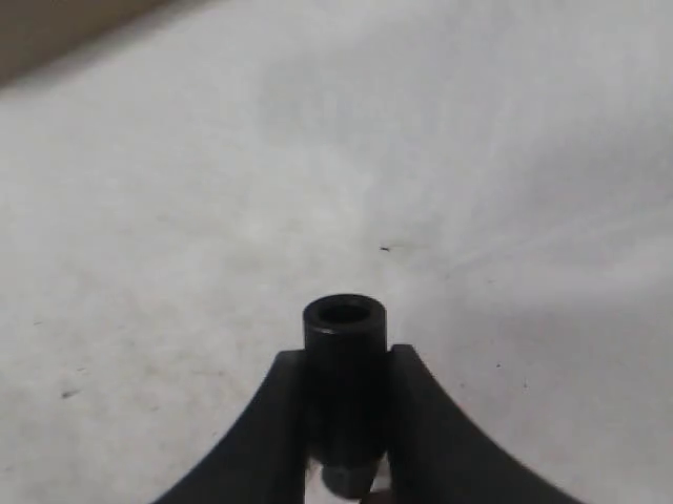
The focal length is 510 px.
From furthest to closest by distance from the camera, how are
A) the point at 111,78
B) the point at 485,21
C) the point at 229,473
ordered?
the point at 111,78 → the point at 485,21 → the point at 229,473

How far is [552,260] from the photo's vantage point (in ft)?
0.498

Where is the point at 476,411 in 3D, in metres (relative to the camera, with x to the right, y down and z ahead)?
(0.044, 0.059, 0.169)

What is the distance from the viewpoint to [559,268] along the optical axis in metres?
0.152

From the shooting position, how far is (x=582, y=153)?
5.63 inches

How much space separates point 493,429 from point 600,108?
0.341 ft

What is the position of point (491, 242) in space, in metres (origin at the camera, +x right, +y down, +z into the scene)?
(0.045, 0.004, 0.155)

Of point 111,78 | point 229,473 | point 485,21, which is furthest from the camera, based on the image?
point 111,78

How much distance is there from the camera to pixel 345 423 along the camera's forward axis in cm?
10.4

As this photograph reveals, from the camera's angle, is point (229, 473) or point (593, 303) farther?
point (593, 303)

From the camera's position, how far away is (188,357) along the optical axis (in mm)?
191

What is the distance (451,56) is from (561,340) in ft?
0.296

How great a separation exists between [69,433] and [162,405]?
0.048m

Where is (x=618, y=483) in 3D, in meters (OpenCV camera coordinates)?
(0.087, 0.079, 0.162)

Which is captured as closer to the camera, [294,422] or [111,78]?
[294,422]

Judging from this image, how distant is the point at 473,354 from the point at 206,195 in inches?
4.01

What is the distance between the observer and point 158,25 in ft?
0.546

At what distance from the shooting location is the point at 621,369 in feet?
0.506

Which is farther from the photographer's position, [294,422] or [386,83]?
[386,83]

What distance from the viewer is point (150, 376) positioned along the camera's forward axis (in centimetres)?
19.7

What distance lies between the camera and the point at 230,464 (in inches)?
2.95

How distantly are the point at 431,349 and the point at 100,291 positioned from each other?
0.404ft

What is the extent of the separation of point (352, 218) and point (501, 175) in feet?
0.152
